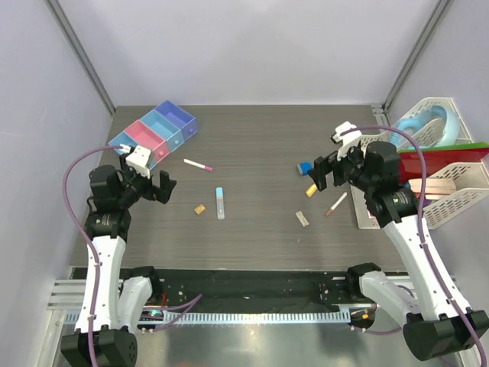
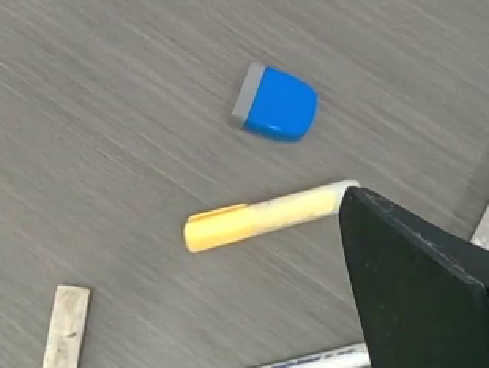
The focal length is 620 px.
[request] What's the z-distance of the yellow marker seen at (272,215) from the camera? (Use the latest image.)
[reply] The yellow marker seen at (272,215) is at a depth of 398 millimeters.
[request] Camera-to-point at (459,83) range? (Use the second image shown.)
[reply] The estimated depth of the point at (459,83) from the camera is 463 millimeters.
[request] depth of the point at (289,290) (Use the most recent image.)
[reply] The depth of the point at (289,290) is 410 millimeters.
